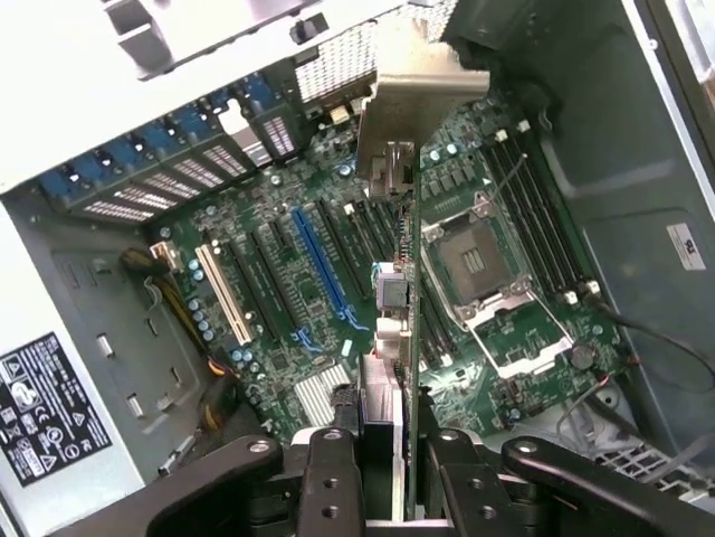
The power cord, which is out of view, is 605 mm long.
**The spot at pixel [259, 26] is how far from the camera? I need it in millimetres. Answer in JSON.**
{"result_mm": 375}

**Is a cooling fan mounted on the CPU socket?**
No, the socket is uncovered.

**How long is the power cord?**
605 mm

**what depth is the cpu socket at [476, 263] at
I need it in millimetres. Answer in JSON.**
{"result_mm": 367}

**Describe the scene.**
A black gripper holds an expansion card with a metal bracket upright inside an open computer case. Below it is a green motherboard with several slots and an open CPU socket. A black label with white symbols is on the case at the left.

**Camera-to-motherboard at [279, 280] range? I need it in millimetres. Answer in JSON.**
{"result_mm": 363}

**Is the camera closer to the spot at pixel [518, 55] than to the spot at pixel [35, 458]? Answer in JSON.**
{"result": false}

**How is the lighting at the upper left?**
Very bright and overexposed

